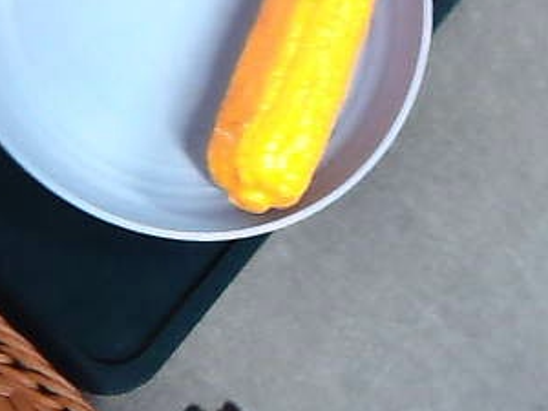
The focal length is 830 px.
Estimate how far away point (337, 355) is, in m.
0.367
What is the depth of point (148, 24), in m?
0.354
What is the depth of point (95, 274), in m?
0.341
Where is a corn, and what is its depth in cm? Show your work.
Position in the image: (298, 61)
Opposite edges: (251, 32), (353, 72)
Apparent span = √((353 - 251)² + (72 - 32)²) = 110 px
Actual span ≈ 4.4 cm
Distance = focal length · actual span / apparent span = 830 · 4.4 / 110 = 33.2 cm
